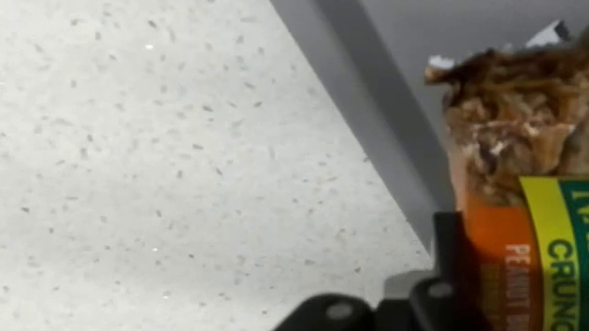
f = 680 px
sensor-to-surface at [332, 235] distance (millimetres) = 258
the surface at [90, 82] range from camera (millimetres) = 248
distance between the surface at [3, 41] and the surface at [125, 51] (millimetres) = 41
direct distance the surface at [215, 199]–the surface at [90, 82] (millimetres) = 58
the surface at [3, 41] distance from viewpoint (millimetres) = 248
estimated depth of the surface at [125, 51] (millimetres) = 241
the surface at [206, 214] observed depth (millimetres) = 264
